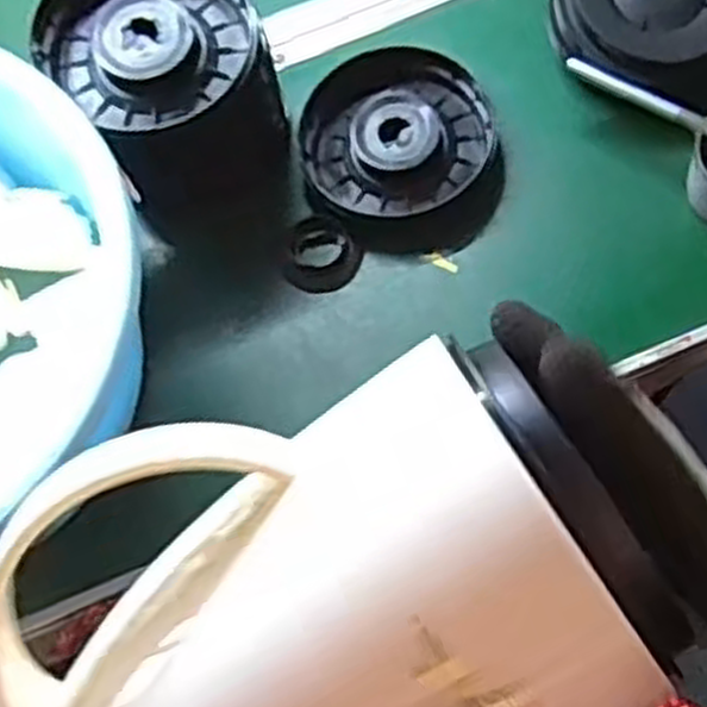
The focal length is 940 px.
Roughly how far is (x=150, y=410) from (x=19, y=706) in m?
0.402

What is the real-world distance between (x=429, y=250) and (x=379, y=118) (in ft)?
0.338

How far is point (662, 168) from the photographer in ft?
2.307

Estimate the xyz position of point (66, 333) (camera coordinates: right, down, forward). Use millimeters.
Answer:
(-190, -8, 682)

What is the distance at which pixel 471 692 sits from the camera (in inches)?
10.08

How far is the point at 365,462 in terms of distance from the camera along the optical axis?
0.285 meters

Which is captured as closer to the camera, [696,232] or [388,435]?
[388,435]

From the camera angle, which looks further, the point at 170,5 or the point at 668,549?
the point at 170,5

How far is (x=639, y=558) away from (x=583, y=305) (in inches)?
17.65

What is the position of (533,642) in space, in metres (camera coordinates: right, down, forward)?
(0.052, 0.083, 0.255)

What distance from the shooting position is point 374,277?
27.72 inches

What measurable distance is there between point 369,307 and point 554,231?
0.485 feet

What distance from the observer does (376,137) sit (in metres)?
0.720

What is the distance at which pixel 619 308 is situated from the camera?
691mm

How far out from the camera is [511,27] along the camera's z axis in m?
0.740

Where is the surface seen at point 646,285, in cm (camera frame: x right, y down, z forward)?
(22.1, -5.0, 69.3)

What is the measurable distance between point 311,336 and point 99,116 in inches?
7.56

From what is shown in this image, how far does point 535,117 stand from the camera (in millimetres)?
726

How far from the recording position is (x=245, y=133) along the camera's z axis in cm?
70.0

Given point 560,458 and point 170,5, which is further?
point 170,5

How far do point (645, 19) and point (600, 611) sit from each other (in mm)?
561
